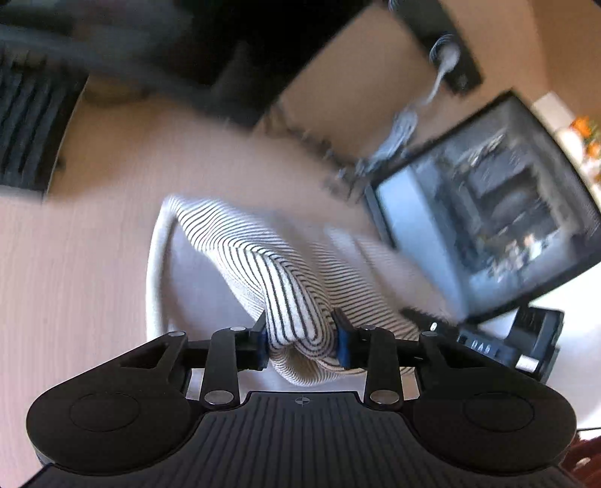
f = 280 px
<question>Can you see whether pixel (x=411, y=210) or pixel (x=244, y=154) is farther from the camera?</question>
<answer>Pixel (x=411, y=210)</answer>
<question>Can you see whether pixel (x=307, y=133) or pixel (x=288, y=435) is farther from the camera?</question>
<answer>Pixel (x=307, y=133)</answer>
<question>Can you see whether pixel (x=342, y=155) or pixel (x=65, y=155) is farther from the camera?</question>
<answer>Pixel (x=342, y=155)</answer>
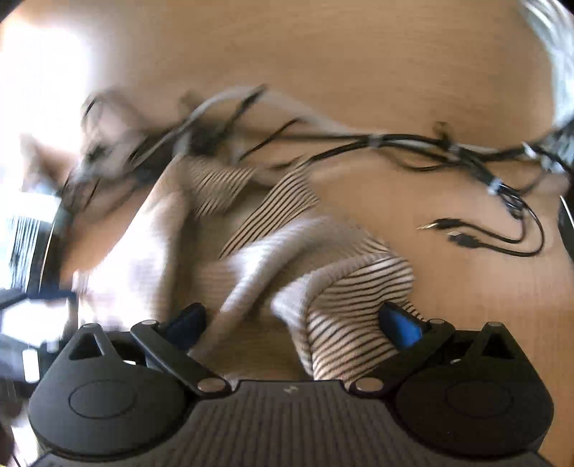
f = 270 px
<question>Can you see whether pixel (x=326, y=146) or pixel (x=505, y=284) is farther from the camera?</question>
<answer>Pixel (x=326, y=146)</answer>
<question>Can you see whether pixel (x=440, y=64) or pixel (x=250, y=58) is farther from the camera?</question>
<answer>Pixel (x=250, y=58)</answer>
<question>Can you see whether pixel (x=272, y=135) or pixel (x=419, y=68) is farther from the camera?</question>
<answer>Pixel (x=272, y=135)</answer>
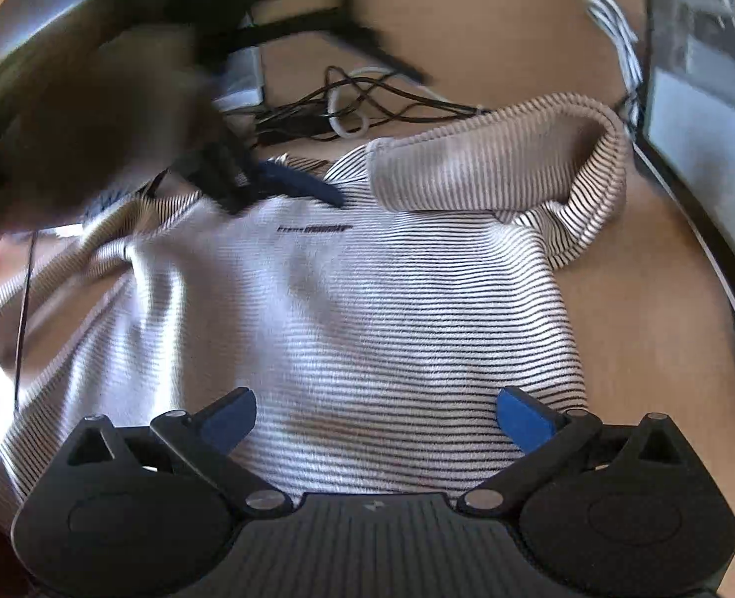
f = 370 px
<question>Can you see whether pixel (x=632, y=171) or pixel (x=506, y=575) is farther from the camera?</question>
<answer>Pixel (x=632, y=171)</answer>
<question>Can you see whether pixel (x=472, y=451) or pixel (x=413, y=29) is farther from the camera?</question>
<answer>Pixel (x=413, y=29)</answer>
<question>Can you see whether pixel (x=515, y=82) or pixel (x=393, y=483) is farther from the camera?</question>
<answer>Pixel (x=515, y=82)</answer>
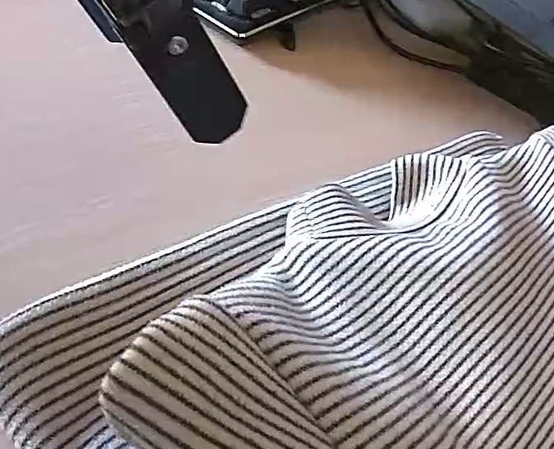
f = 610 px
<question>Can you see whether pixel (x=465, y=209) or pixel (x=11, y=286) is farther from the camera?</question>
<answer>Pixel (x=465, y=209)</answer>
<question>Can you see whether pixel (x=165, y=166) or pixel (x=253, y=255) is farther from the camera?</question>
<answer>Pixel (x=165, y=166)</answer>
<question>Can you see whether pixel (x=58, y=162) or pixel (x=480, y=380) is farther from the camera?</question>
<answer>Pixel (x=58, y=162)</answer>
